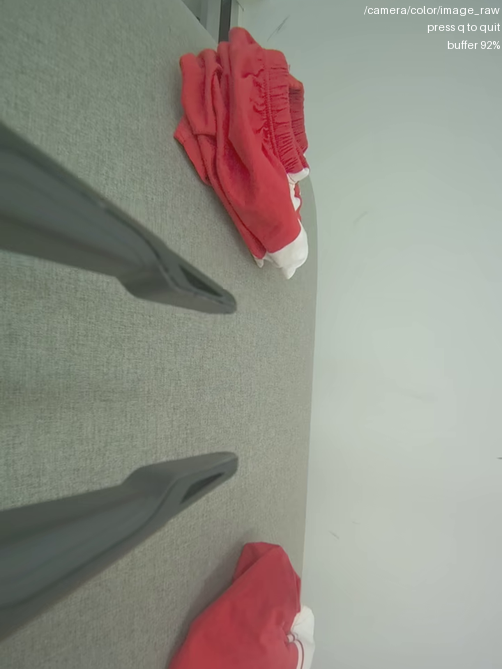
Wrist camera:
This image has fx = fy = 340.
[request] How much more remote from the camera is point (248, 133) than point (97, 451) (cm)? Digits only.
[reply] 5.0
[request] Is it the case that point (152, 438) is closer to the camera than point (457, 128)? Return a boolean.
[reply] True
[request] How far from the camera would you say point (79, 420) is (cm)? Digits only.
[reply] 19.0
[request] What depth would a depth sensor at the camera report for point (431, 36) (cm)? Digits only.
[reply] 64.4
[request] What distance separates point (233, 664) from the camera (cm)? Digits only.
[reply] 22.6
